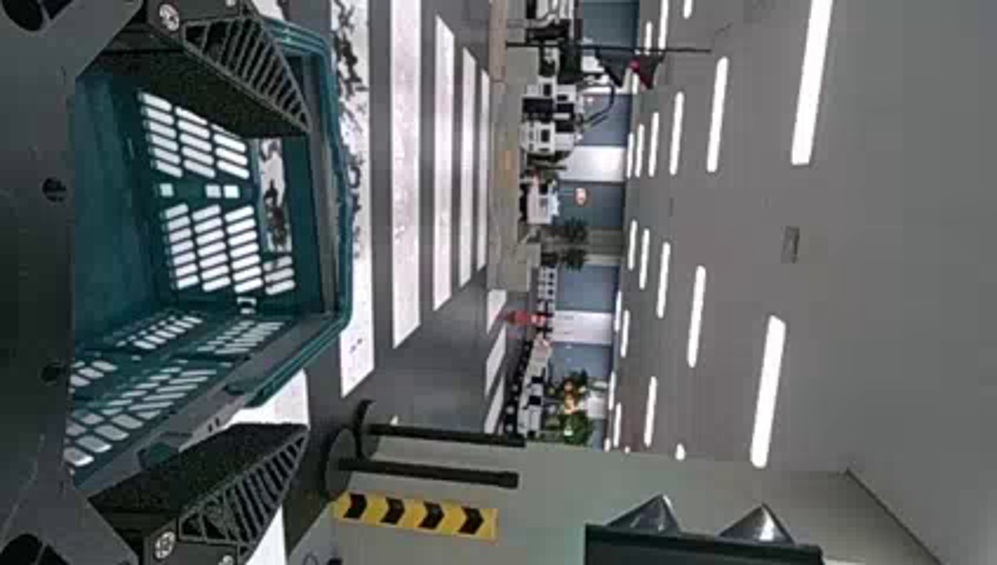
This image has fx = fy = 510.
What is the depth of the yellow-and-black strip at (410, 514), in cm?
246.0
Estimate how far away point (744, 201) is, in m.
4.843
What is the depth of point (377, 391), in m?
2.977
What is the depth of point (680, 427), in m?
6.661
